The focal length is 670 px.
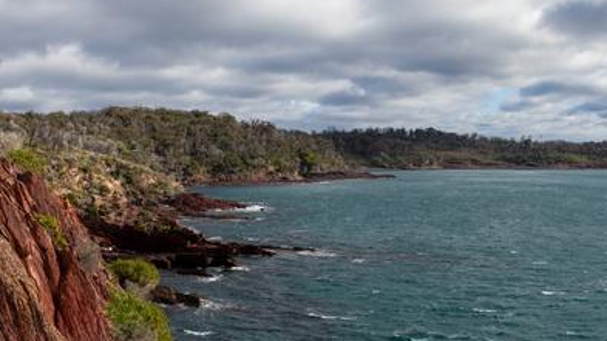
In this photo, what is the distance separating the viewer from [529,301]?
5864cm

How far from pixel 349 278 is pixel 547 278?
66.7 feet

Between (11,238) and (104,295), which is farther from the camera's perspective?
(104,295)

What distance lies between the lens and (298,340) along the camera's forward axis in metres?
47.5

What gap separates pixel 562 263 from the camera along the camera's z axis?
77.5m

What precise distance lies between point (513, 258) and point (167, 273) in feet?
133

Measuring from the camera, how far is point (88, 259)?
2561 centimetres

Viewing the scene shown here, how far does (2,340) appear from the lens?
17.6 meters

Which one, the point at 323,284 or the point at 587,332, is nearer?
the point at 587,332

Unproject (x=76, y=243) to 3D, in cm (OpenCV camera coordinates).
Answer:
(-872, 279, 2575)

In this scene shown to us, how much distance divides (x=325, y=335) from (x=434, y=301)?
14.0 meters

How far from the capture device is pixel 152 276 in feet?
159

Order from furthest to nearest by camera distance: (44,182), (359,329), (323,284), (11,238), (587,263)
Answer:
(587,263) > (323,284) > (359,329) > (44,182) > (11,238)

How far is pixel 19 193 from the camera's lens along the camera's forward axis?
71.2 ft

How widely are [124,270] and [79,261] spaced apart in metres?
23.8

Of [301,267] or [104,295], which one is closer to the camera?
[104,295]

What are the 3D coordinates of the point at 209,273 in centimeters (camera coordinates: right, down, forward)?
(-966, 1061, 6878)

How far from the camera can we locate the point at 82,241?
26.2m

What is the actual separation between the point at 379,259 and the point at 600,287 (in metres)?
23.7

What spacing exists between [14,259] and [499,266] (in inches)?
2520

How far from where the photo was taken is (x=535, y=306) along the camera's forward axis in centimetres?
5711

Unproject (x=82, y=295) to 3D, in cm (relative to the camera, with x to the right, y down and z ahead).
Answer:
(-724, 410, 2199)

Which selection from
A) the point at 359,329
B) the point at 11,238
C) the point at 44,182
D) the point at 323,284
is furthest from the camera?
the point at 323,284
